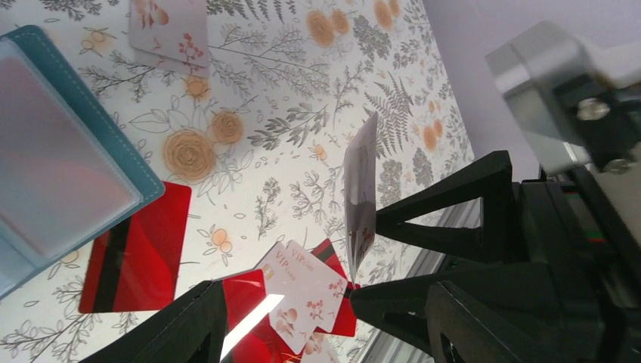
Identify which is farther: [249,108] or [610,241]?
[249,108]

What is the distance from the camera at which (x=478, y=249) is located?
0.183m

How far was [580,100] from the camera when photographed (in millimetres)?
88

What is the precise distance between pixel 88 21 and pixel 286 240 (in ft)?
0.703

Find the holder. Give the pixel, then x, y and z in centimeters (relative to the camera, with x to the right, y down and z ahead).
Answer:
[45, 151], at (-13.7, -1.4, 16.0)

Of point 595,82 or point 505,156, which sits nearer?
point 595,82

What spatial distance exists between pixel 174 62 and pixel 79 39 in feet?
0.190

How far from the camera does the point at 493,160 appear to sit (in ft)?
0.539

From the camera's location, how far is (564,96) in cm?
8.9

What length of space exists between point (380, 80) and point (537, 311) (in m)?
0.382

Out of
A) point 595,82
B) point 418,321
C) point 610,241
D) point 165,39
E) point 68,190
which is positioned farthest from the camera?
point 165,39

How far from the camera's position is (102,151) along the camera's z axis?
0.563 feet

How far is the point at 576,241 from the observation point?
109 millimetres

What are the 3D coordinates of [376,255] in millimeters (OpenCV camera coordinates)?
(64, 88, 386)

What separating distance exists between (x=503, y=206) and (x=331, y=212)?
0.646ft

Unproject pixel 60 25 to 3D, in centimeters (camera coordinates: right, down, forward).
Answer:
(-15.8, -9.4, 19.5)

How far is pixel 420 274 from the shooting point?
443mm

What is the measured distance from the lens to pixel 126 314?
20.2 centimetres
